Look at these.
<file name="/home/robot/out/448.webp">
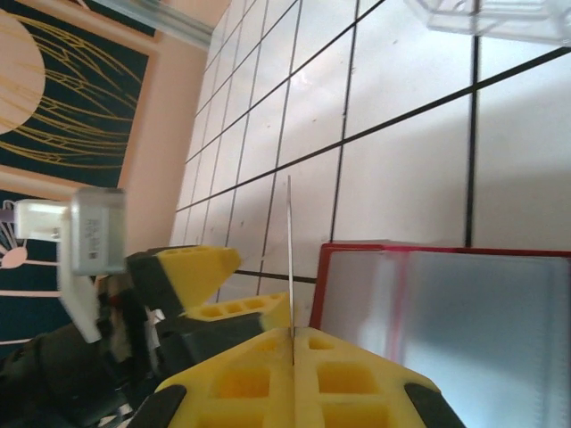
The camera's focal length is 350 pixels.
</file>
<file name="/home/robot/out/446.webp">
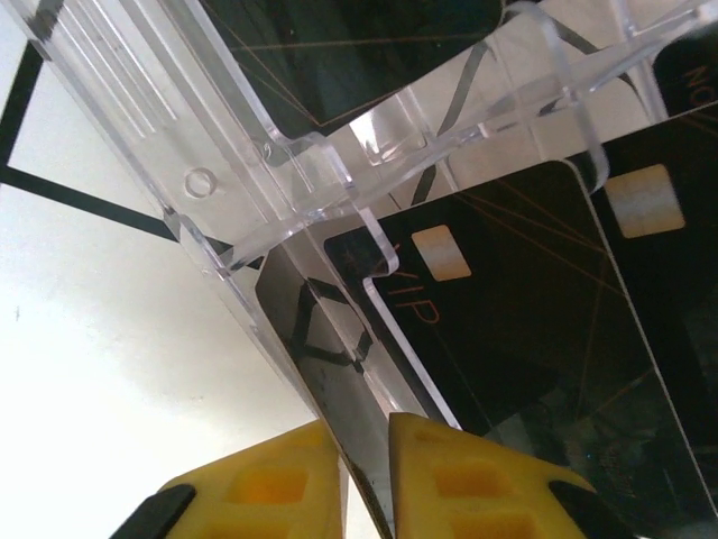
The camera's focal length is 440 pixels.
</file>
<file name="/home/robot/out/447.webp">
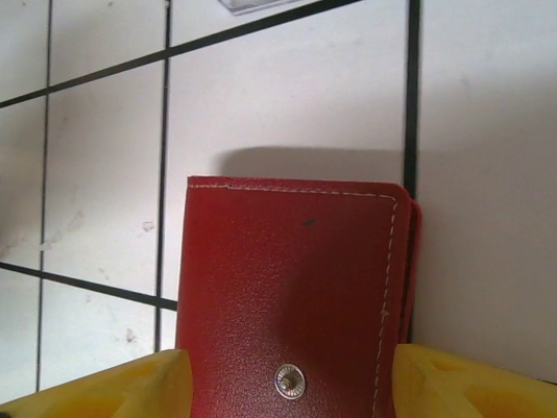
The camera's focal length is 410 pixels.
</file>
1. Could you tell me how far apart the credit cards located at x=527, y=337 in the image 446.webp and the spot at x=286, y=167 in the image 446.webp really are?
Approximately 0.07 meters
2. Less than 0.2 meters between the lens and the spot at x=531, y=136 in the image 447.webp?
Yes
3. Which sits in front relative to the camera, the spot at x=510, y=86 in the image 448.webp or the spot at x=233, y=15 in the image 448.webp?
The spot at x=510, y=86 in the image 448.webp
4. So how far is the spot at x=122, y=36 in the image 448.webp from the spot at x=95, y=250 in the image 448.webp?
Approximately 0.73 meters
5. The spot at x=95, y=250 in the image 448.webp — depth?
Approximately 0.17 meters
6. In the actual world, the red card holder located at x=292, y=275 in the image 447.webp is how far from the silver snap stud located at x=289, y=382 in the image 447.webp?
Approximately 0.03 meters
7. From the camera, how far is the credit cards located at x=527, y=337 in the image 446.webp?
Approximately 0.08 meters
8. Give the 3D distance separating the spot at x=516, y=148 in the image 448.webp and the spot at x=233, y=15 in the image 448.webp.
Approximately 0.61 meters
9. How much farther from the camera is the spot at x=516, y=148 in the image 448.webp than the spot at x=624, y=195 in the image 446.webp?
0.08 meters
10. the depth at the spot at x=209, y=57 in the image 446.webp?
Approximately 0.11 meters
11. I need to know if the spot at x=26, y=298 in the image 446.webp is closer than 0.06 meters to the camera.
No
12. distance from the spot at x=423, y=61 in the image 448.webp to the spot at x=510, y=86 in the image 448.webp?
Approximately 0.06 meters
